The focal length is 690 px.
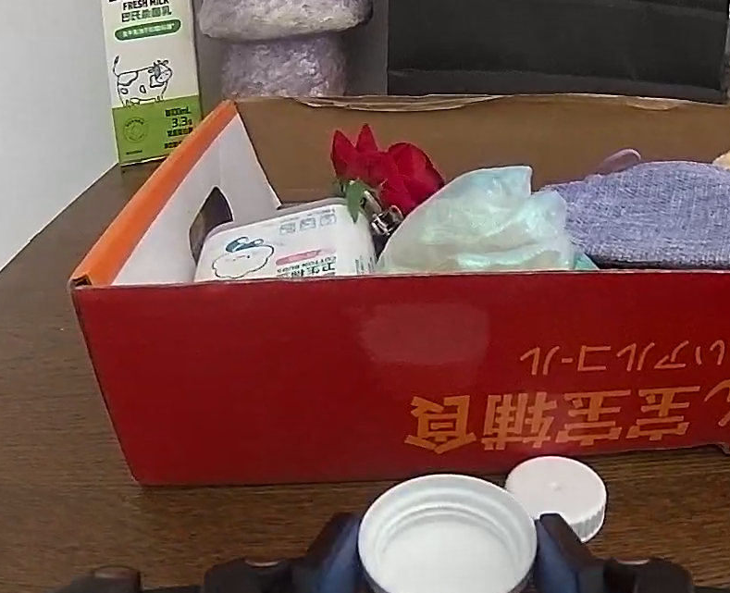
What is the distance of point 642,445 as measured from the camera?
7.58 inches

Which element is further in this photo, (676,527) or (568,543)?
(676,527)

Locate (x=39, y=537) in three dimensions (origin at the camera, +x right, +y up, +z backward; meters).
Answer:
(-0.102, -0.071, -0.187)

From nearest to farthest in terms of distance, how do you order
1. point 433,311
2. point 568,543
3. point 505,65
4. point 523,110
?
point 568,543 → point 433,311 → point 523,110 → point 505,65

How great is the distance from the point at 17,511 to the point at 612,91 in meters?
0.461

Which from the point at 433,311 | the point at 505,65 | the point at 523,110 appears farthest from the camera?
the point at 505,65

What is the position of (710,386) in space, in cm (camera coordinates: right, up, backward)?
(9.9, -2.5, -18.1)

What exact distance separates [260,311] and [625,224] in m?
0.132

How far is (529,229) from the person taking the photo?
0.582ft

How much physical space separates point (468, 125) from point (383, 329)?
0.755 feet

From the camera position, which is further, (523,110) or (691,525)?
(523,110)

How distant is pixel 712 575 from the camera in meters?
0.158

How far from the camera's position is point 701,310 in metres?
0.167

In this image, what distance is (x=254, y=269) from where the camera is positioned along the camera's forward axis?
21.7cm

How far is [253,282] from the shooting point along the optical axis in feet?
0.539

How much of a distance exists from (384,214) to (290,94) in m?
0.283

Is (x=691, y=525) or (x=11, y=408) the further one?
(x=11, y=408)

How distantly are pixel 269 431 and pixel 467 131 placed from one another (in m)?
0.239

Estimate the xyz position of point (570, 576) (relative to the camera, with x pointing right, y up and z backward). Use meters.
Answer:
(0.034, -0.047, -0.105)

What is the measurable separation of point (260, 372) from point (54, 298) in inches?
8.09

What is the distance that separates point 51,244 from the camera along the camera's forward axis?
39.9 centimetres

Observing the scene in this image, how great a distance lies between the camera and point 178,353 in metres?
0.175

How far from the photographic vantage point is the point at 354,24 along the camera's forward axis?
0.480 m
